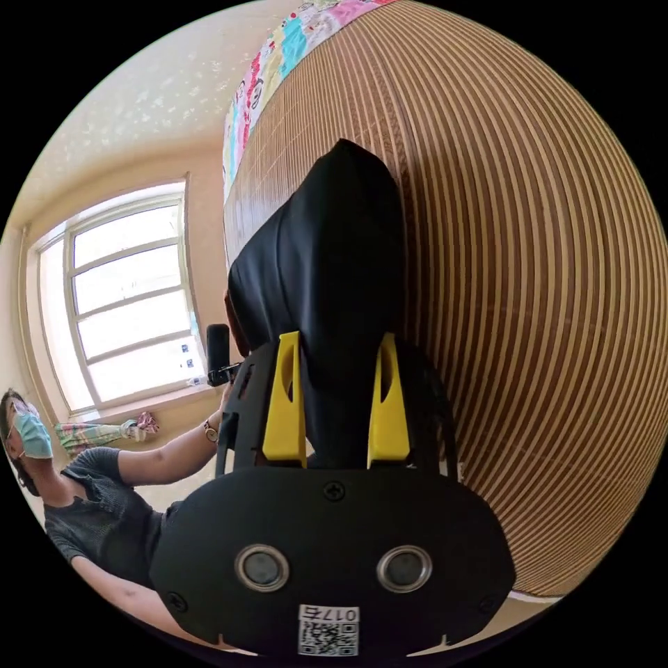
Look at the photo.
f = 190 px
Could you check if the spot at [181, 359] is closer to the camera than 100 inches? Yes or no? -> yes
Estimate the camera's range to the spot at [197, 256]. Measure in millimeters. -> Roughly 1354 millimeters.
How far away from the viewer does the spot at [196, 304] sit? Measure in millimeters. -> The spot at [196, 304] sits about 1452 millimeters away.
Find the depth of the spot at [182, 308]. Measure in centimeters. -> 149.6 centimeters or so.
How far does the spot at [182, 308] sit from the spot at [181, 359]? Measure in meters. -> 0.485 meters
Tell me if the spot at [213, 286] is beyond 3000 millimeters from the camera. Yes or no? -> no
